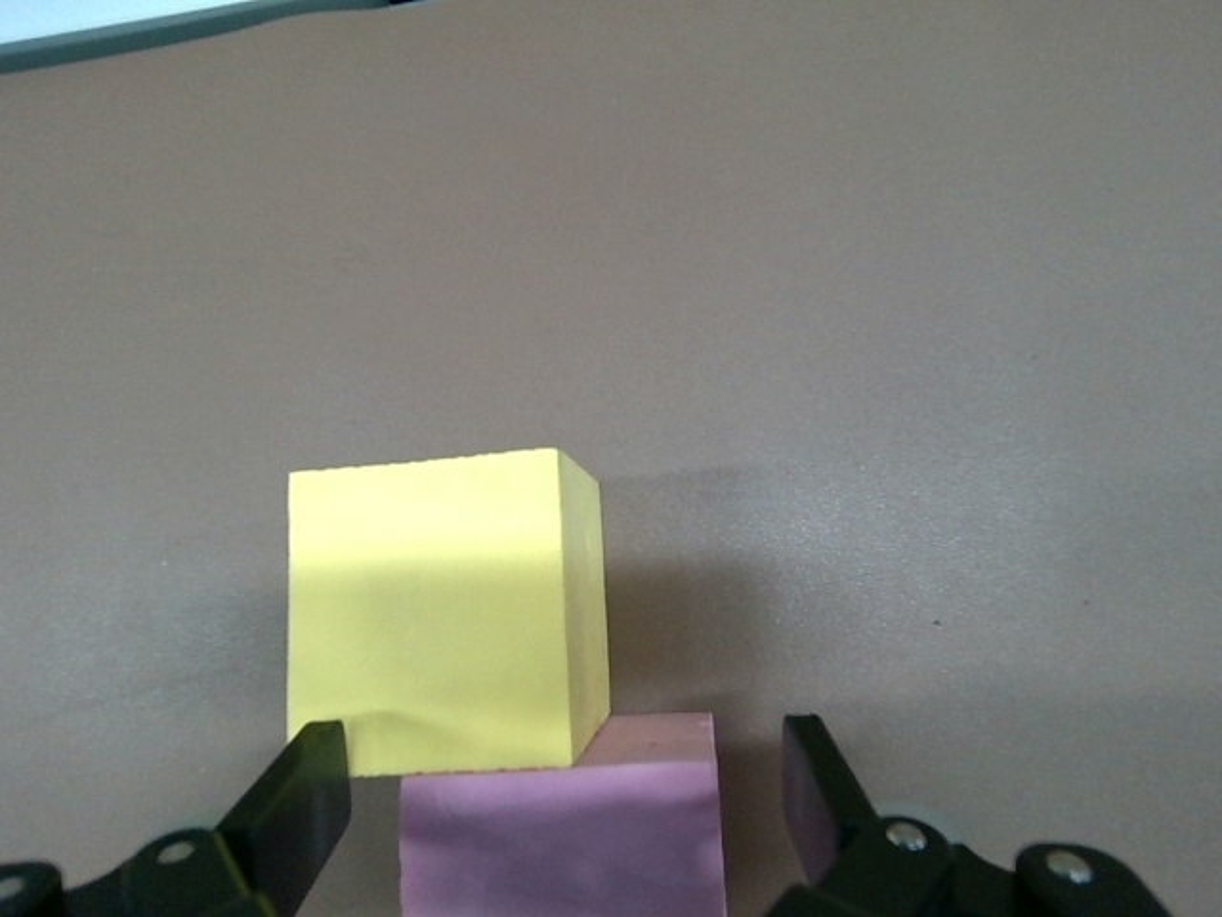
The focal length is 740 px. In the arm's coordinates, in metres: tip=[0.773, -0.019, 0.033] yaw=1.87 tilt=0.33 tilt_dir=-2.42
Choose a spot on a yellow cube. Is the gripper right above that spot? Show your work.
Yellow cube: at (447, 602)
Going straight down, the gripper lands at: (566, 730)
Offset right in the picture ~ -0.021 m
Offset up in the picture ~ 0.028 m
Picture right, in the arm's axes = (cos(yaw), sin(yaw)) = (cos(1.87), sin(1.87)) = (-0.295, 0.956)
Picture up, in the arm's axes = (-sin(yaw), cos(yaw)) = (-0.956, -0.295)
Move = offset right * picture right + offset up * picture up = -0.021 * (-0.295, 0.956) + 0.028 * (-0.956, -0.295) = (-0.021, -0.028) m
Target = tip + move = (0.773, -0.019) + (-0.021, -0.028) = (0.752, -0.047) m
Distance to move = sqrt((-0.021)**2 + (-0.028)**2) = 0.035 m
Lined up (within 0.02 m)? 0.035 >= 0.02, so no
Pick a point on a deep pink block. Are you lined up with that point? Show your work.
Deep pink block: at (613, 835)
Going straight down, the gripper lands at: (566, 730)
Offset right in the picture ~ 0.013 m
Offset up in the picture ~ -0.016 m
Picture right, in the arm's axes = (cos(yaw), sin(yaw)) = (cos(1.87), sin(1.87)) = (-0.295, 0.956)
Picture up, in the arm's axes = (-sin(yaw), cos(yaw)) = (-0.956, -0.295)
Move = offset right * picture right + offset up * picture up = 0.013 * (-0.295, 0.956) + (-0.016) * (-0.956, -0.295) = (0.011, 0.017) m
Target = tip + move = (0.773, -0.019) + (0.011, 0.017) = (0.784, -0.002) m
Distance to move = sqrt(0.011**2 + 0.017**2) = 0.02025 m
Lined up (within 0.02 m)? 0.02025 >= 0.02, so no
